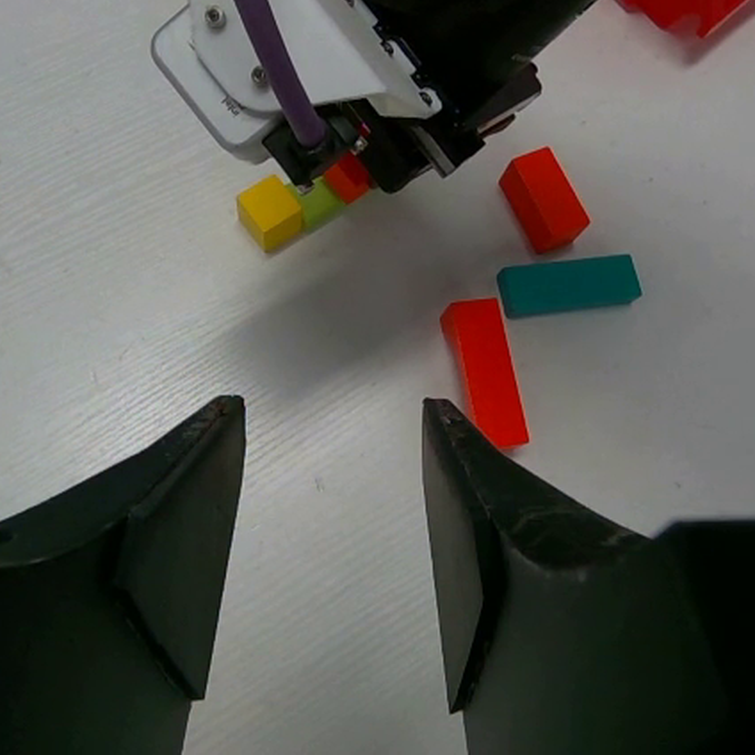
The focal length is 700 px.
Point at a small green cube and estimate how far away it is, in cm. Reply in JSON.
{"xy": [323, 203], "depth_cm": 37.1}
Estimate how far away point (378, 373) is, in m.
0.362
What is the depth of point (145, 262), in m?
0.364
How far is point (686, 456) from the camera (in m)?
0.369
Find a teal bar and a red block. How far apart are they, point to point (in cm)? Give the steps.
Teal bar: at (600, 282), depth ≈ 37.9 cm
Red block: at (472, 323), depth ≈ 35.1 cm
Gap across the image ≈ 7.8 cm
Depth gap = 37.9 - 35.1 = 2.8 cm
Distance = √(gap across the image² + depth gap²) = √(7.8² + 2.8²) = 8.3 cm
